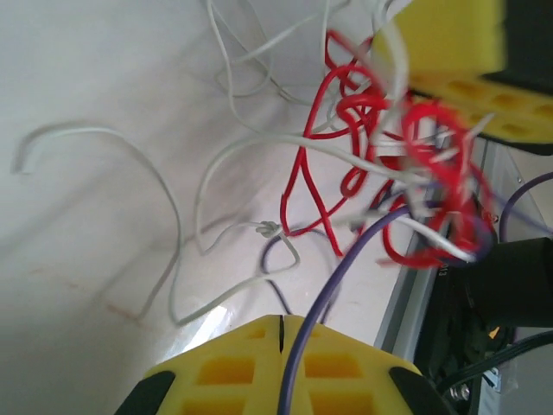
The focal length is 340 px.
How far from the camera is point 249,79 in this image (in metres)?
0.176

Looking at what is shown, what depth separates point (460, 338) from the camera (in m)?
0.241

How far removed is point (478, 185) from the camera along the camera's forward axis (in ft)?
1.226

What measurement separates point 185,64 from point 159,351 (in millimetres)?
119

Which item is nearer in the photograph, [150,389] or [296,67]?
[150,389]

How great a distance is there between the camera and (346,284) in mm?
189

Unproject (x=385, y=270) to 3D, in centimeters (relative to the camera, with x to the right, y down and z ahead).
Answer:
(7.0, 4.0, 21.8)

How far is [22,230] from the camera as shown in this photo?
9.9 centimetres

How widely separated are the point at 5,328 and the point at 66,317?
14 mm

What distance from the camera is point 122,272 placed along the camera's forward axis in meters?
0.114

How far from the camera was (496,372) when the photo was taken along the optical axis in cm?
28.7

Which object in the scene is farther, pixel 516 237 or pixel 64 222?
pixel 516 237

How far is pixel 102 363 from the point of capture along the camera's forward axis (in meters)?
0.104

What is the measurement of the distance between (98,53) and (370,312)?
7.24 inches

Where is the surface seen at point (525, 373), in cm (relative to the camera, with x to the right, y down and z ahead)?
(24.2, 16.2, 32.8)

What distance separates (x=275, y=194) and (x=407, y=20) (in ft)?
0.306
